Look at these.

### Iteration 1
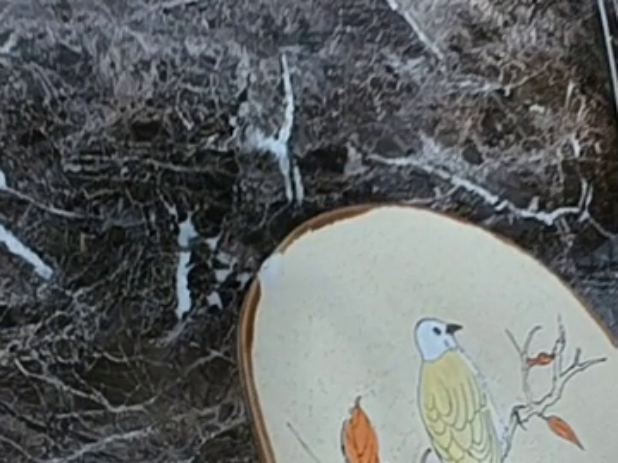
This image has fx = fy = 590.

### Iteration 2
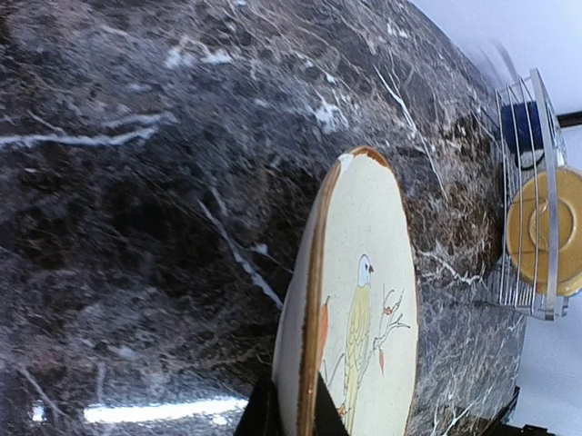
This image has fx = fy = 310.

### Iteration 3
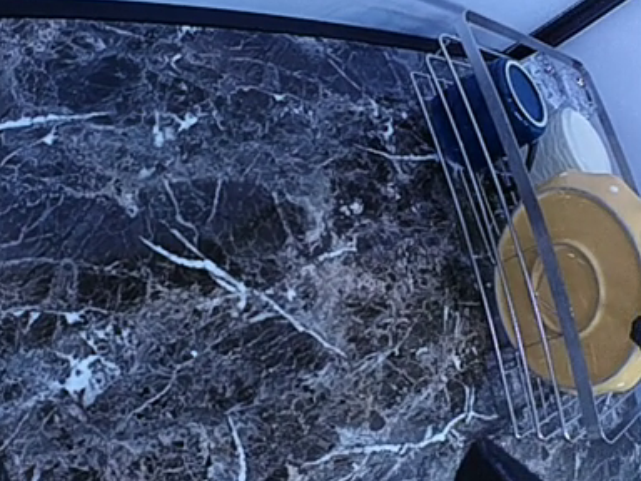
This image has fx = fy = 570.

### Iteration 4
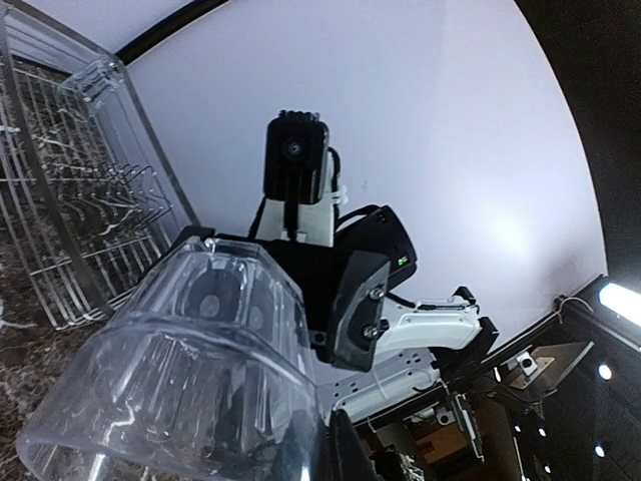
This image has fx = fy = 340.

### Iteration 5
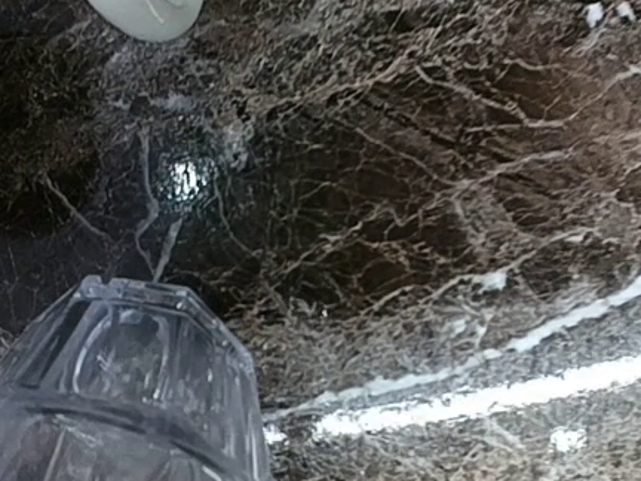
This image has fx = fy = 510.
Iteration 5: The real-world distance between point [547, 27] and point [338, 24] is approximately 0.071 m.
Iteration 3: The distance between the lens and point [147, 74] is 0.382 m.
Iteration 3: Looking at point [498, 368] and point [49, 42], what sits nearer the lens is point [49, 42].
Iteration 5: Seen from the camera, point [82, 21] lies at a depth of 0.163 m.
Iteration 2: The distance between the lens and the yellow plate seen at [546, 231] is 0.333 m.
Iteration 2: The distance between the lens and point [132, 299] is 0.144 m.
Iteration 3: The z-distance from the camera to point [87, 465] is 0.277 m.
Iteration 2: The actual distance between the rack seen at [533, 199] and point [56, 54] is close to 0.553 m.
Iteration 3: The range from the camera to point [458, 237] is 0.554 m.
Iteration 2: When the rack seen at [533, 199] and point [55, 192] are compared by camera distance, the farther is the rack seen at [533, 199].
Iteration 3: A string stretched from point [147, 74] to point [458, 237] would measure 0.331 m.
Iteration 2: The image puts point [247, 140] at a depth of 0.187 m.
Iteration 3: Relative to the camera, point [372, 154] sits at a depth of 0.511 m.
